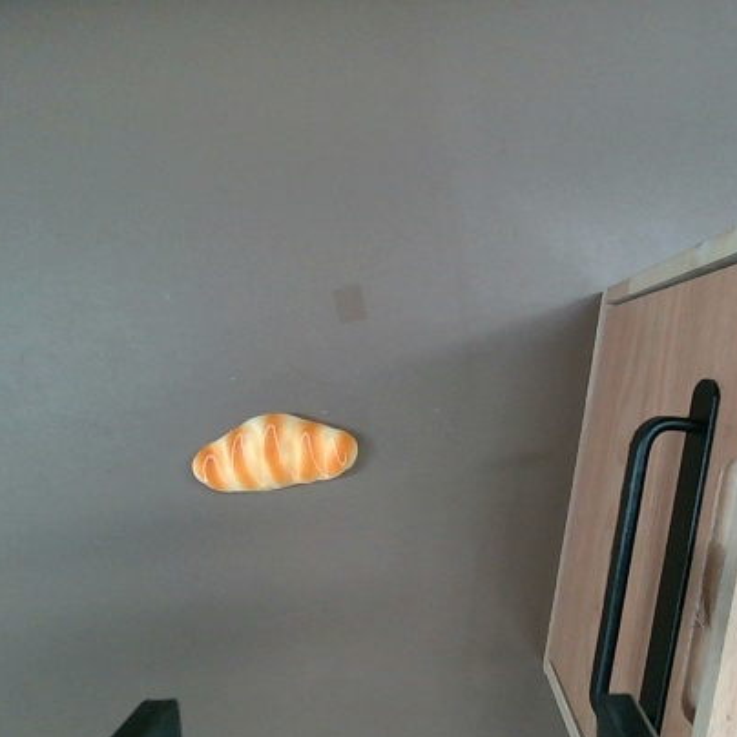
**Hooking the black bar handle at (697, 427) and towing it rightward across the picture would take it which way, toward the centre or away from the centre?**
away from the centre

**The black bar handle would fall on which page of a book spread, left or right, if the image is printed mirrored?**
left

